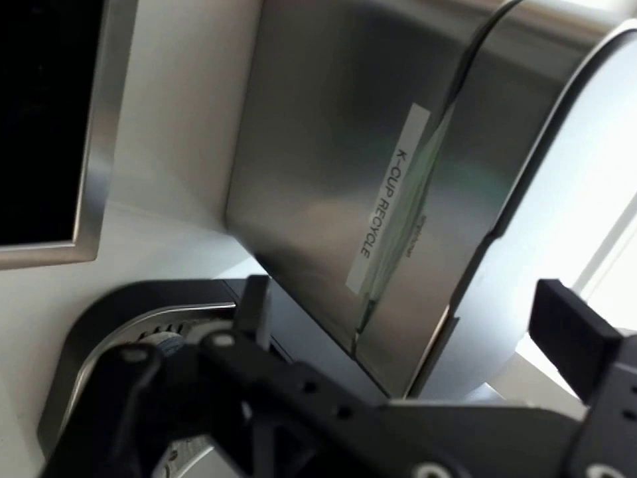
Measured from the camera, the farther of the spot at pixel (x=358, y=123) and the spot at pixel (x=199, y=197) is the spot at pixel (x=199, y=197).
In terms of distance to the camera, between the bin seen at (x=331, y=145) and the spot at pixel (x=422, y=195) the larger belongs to the bin seen at (x=331, y=145).
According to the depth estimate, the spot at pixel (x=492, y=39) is 0.214 m from the camera.
